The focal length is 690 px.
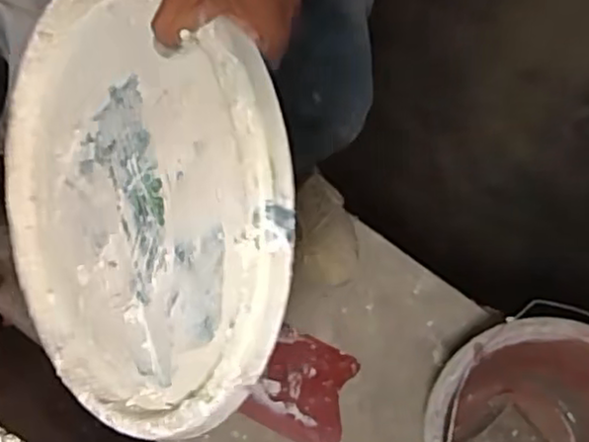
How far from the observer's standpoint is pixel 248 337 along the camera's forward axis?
36.2 centimetres

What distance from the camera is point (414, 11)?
3.768ft

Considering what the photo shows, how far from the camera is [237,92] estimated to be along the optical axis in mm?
353

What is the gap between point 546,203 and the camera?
1426 mm

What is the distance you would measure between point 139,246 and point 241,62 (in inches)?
6.08

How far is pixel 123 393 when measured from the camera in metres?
0.47

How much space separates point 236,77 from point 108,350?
0.24 meters

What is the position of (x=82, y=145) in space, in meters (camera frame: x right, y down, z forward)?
(-0.152, -0.052, 0.491)

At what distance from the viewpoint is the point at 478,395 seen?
882mm

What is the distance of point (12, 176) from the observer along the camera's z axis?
541 mm

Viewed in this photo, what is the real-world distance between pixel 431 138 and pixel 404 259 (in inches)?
17.81

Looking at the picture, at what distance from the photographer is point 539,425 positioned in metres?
0.86

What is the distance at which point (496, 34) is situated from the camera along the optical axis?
112.2 centimetres

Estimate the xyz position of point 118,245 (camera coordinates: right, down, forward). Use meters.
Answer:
(-0.123, 0.018, 0.470)

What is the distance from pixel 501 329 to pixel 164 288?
44.9 cm

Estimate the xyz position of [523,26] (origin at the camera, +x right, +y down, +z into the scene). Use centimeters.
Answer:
(32.7, -27.5, 109.6)
